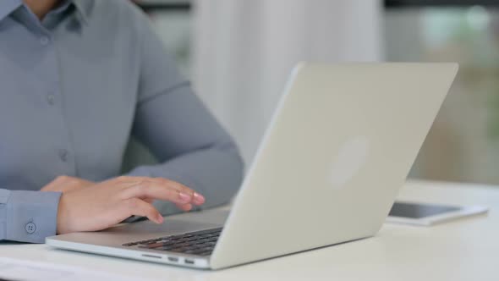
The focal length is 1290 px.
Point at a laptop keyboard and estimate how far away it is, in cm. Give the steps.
Pixel: (183, 243)
Opposite edges: (123, 245), (217, 239)
Size in pixels = √((217 - 123)² + (245 - 239)²) = 94 px
True size ≈ 10.2 cm
Depth = focal length × true size / size in pixels = 1290 × 10.2 / 94 = 140.0 cm
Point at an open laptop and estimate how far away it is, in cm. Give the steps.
Pixel: (304, 172)
Opposite edges: (57, 246), (456, 70)
Size in pixels = √((456 - 57)² + (246 - 70)²) = 436 px
True size ≈ 46.2 cm
Depth = focal length × true size / size in pixels = 1290 × 46.2 / 436 = 136.7 cm
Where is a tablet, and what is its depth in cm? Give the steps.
Pixel: (430, 212)
Opposite edges: (388, 214), (487, 211)
Size in pixels = √((487 - 388)² + (214 - 211)²) = 99 px
True size ≈ 13.3 cm
Depth = focal length × true size / size in pixels = 1290 × 13.3 / 99 = 173.3 cm
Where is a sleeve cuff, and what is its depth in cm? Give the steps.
Pixel: (31, 216)
Opposite edges: (6, 239), (59, 192)
Size in pixels = √((59 - 6)² + (239 - 192)²) = 71 px
True size ≈ 8.3 cm
Depth = focal length × true size / size in pixels = 1290 × 8.3 / 71 = 150.8 cm
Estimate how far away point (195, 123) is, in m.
2.041
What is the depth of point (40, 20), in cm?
187.9
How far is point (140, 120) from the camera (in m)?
2.061
